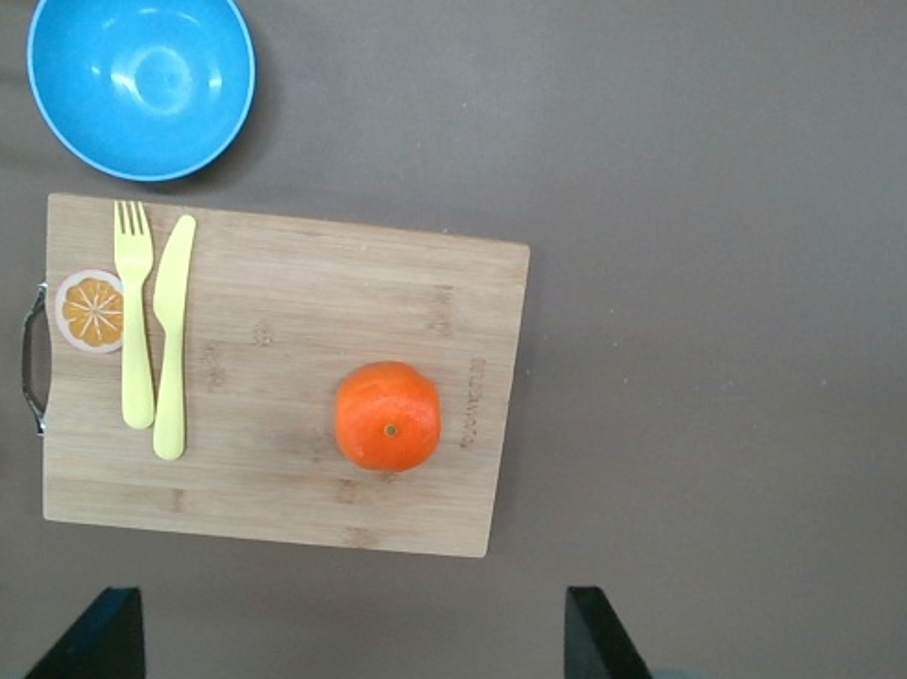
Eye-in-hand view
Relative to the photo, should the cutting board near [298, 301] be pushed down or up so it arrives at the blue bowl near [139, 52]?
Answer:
Up
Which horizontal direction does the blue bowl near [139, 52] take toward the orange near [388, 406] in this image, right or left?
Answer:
Right
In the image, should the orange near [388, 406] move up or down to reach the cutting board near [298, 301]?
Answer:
Up
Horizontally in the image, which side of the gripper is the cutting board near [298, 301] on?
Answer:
Left
